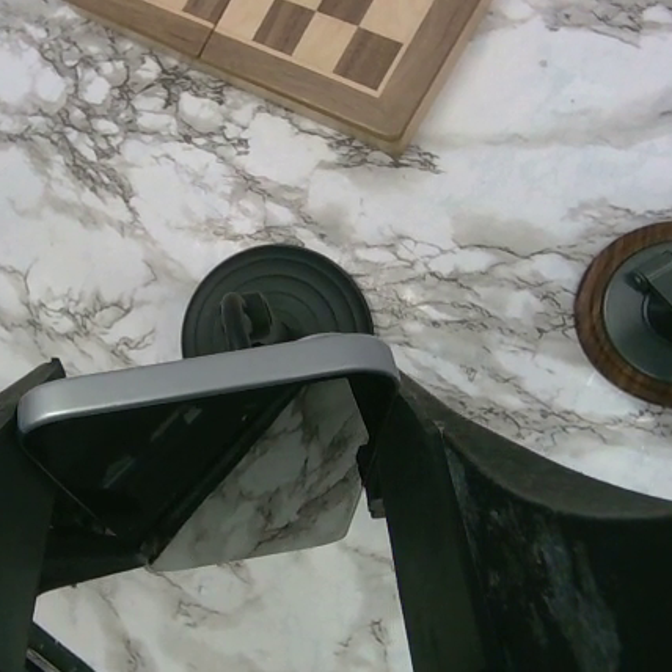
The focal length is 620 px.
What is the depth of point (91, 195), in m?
0.446
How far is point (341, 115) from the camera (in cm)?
35.9
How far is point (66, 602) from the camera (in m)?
0.411
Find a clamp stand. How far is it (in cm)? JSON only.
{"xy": [275, 294], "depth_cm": 36.0}
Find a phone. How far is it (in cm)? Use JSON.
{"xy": [212, 459], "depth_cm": 13.4}
